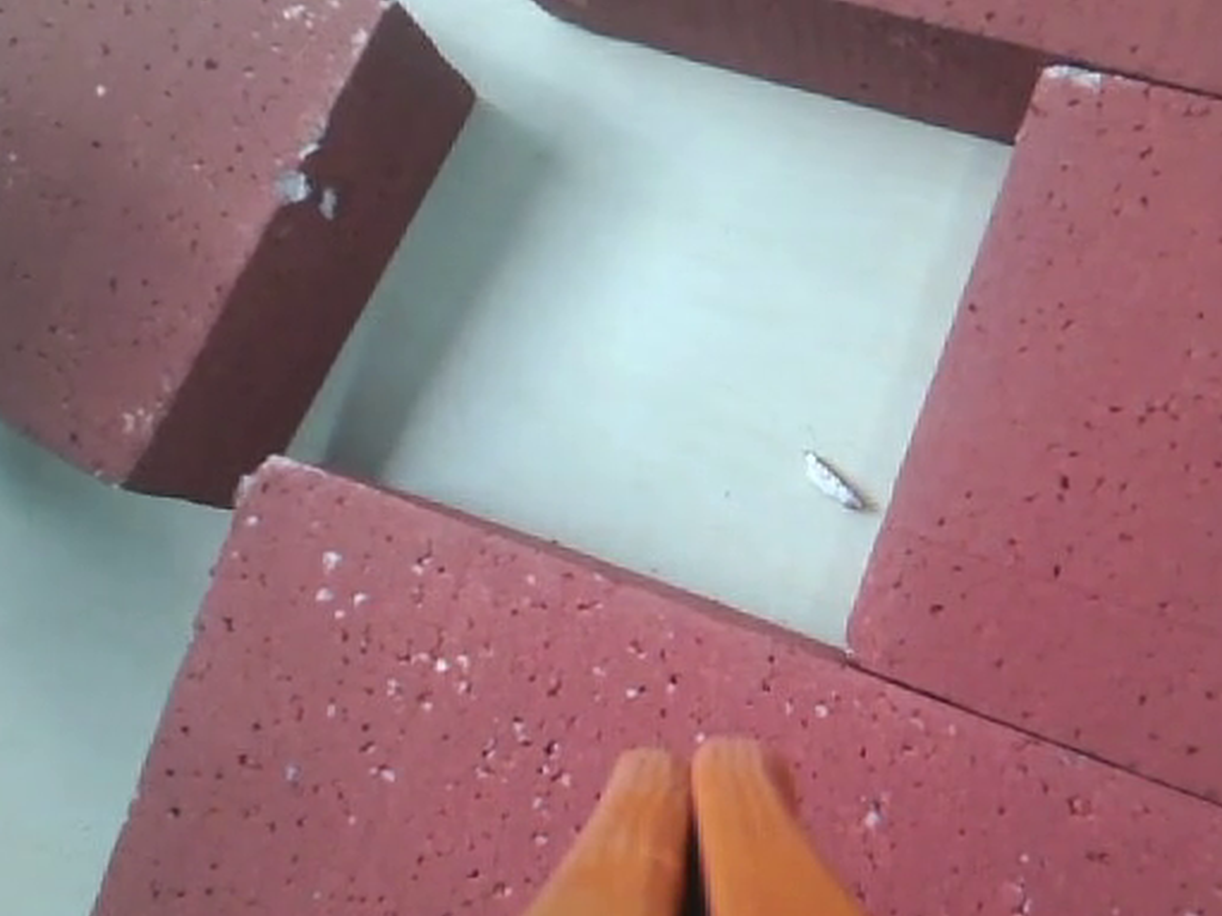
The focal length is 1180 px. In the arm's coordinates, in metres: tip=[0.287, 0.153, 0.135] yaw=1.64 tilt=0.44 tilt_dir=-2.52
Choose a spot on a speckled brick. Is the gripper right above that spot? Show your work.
Speckled brick: at (187, 182)
Where the gripper would land: (819, 706)
Error right in the picture ≈ -0.137 m
Error up in the picture ≈ 0.103 m
Picture right, in the arm's axes = (cos(yaw), sin(yaw)) = (cos(1.64), sin(1.64)) = (-0.069, 0.998)
Picture up, in the arm's axes = (-sin(yaw), cos(yaw)) = (-0.998, -0.069)
Move = error right · picture right + error up · picture up = -0.137 · (-0.069, 0.998) + 0.103 · (-0.998, -0.069) = (-0.093, -0.144) m
Target = tip + move = (0.287, 0.153) + (-0.093, -0.144) = (0.194, 0.009) m
Length of the move = √((-0.093)² + (-0.144)²) = 0.171 m
Lined up (within 0.02 m)? 0.171 ≥ 0.02, so no
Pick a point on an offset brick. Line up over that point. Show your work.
Offset brick: at (1170, 548)
Where the gripper would land: (819, 706)
Error right in the picture ≈ 0.060 m
Error up in the picture ≈ 0.031 m
Picture right, in the arm's axes = (cos(yaw), sin(yaw)) = (cos(1.64), sin(1.64)) = (-0.069, 0.998)
Picture up, in the arm's axes = (-sin(yaw), cos(yaw)) = (-0.998, -0.069)
Move = error right · picture right + error up · picture up = 0.060 · (-0.069, 0.998) + 0.031 · (-0.998, -0.069) = (-0.035, 0.058) m
Target = tip + move = (0.287, 0.153) + (-0.035, 0.058) = (0.252, 0.211) m
Length of the move = √((-0.035)² + 0.058²) = 0.068 m
Lined up to begin with (within 0.02 m)? 0.068 ≥ 0.02, so no
